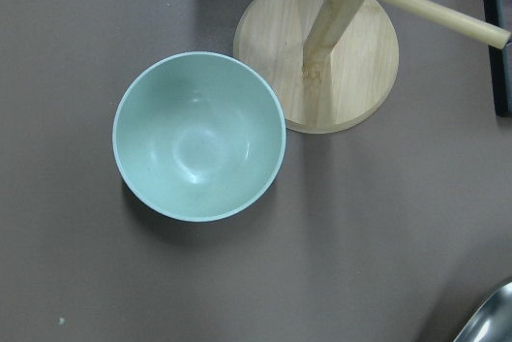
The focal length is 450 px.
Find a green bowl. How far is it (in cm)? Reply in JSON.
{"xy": [199, 134], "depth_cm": 39.6}
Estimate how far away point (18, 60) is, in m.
0.419
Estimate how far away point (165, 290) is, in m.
0.381
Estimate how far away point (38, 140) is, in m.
0.406
